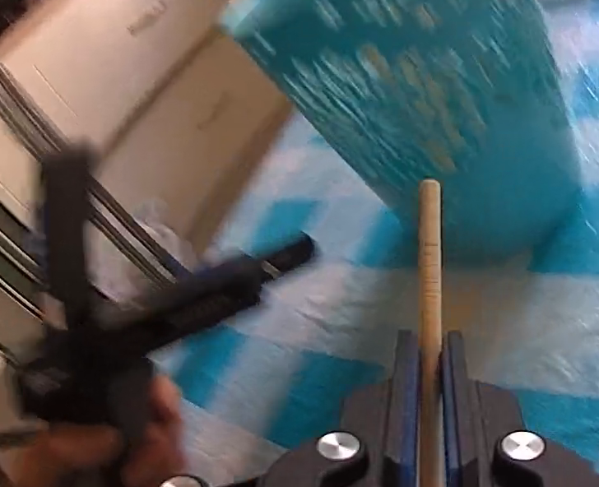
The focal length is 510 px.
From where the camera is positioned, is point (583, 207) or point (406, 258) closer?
point (583, 207)

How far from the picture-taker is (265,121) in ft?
5.014

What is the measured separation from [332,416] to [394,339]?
5.0 centimetres

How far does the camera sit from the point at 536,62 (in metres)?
0.175

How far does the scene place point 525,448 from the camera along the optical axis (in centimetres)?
7.5

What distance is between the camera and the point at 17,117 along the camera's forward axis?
1.920ft

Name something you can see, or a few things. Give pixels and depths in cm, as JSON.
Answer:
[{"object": "counter", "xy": [136, 3], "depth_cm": 115.0}]

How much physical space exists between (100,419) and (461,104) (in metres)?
0.196

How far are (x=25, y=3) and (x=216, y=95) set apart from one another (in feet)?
2.150

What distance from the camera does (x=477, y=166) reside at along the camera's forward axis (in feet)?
0.628

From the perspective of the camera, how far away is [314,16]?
15.1cm

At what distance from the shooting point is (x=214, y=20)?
4.377 feet

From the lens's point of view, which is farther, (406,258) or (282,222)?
(282,222)

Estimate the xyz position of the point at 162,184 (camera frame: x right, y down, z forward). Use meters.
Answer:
(-0.364, -0.148, 1.290)

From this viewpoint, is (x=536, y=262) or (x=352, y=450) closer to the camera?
(x=352, y=450)

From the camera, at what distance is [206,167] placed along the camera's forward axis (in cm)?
138.6

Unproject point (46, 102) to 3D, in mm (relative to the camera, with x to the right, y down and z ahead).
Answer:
(-600, -304, 1029)

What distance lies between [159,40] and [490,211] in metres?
1.222
